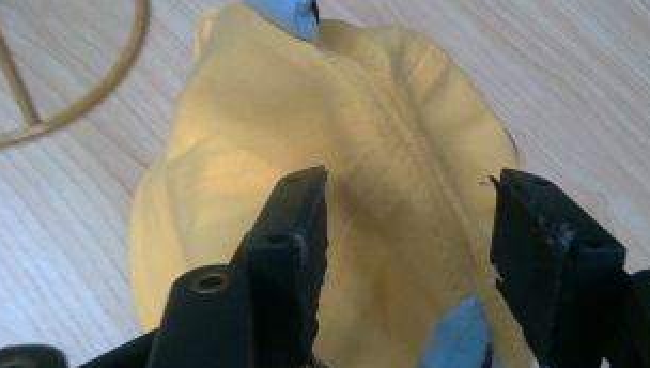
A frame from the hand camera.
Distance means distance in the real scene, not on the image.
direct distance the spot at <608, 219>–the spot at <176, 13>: 27.5 cm
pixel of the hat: <394, 155>
